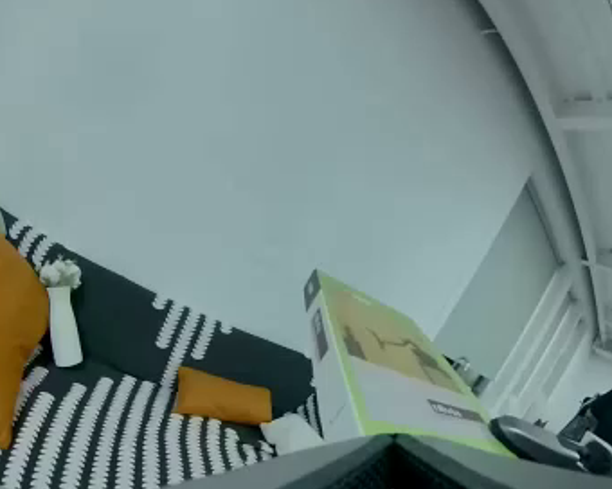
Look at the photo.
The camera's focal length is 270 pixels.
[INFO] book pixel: (377,356)
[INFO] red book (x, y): No red book visible.
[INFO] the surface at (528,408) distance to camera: 97 in.
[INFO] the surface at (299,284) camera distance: 48 in.
